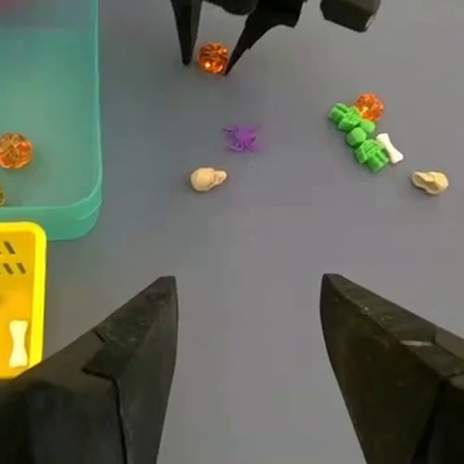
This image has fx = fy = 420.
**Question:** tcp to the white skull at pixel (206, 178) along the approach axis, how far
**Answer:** ~17.4cm

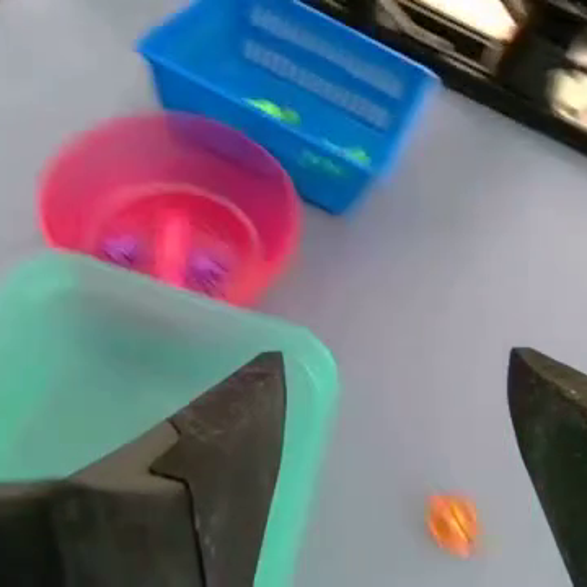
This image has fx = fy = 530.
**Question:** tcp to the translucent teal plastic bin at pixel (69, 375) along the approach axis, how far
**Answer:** ~11.7cm

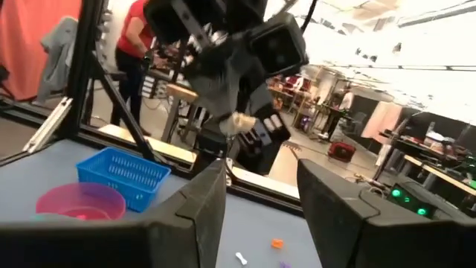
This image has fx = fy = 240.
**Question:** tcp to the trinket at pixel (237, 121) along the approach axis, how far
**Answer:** ~6.6cm

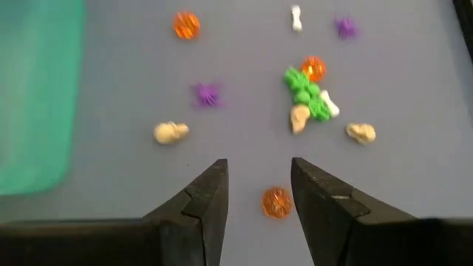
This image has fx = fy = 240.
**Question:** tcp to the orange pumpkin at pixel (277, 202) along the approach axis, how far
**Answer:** ~5.6cm

